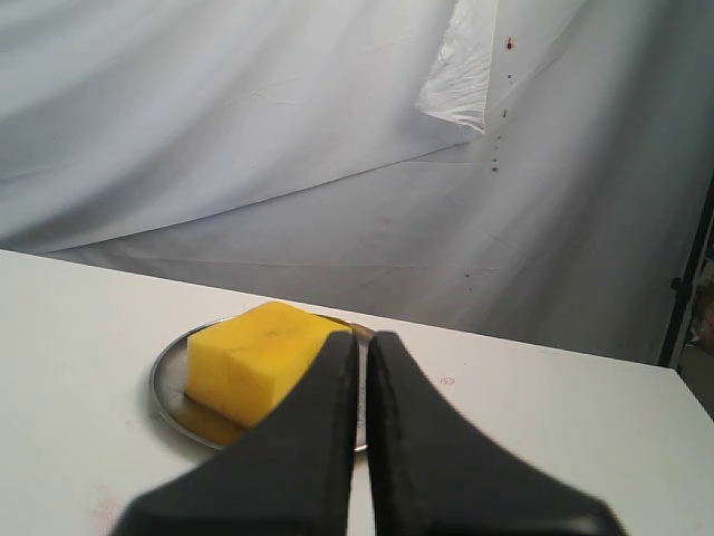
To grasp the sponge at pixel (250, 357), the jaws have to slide left.
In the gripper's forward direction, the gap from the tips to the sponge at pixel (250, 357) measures 303 mm.
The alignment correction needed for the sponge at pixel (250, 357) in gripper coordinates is 87 mm left and 177 mm down.
